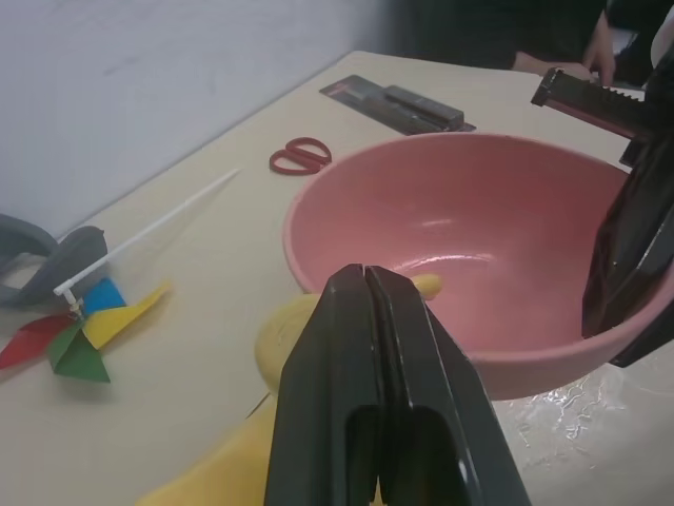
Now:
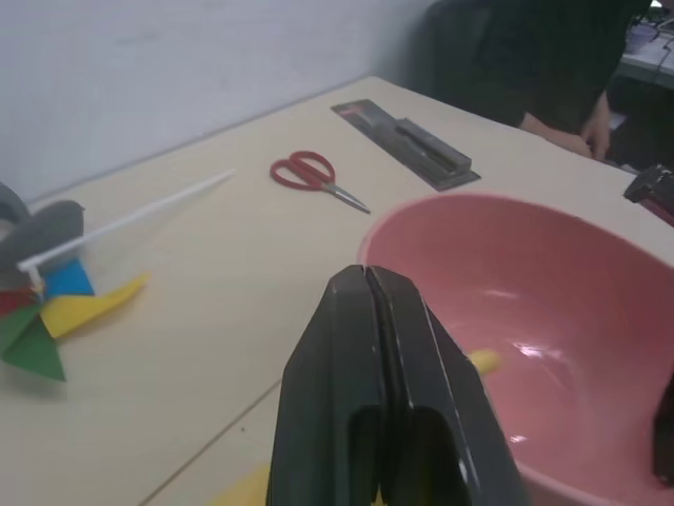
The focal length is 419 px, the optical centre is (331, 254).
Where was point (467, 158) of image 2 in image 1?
[458, 111]
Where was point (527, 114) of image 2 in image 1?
[518, 53]
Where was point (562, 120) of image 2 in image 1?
[558, 52]
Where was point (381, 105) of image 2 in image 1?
[368, 78]
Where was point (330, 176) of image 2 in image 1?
[326, 157]
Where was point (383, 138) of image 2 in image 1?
[374, 109]
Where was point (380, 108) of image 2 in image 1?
[367, 80]
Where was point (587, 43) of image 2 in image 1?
out of view
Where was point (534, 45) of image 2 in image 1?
out of view
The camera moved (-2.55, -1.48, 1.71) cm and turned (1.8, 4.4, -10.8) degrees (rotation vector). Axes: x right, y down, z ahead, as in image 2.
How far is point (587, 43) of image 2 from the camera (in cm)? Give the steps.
Same point in image 1: out of view, so can't triangulate
Depth by eye: about 86.7 cm
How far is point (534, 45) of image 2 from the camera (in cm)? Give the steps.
Same point in image 1: out of view, so can't triangulate
Depth by eye: about 87.4 cm
